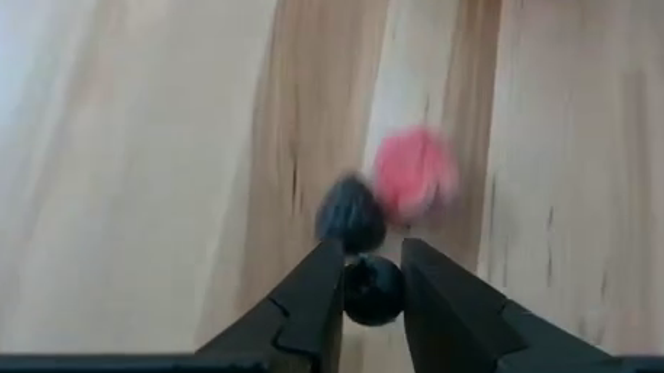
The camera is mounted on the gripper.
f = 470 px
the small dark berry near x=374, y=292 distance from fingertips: 1.5 centimeters
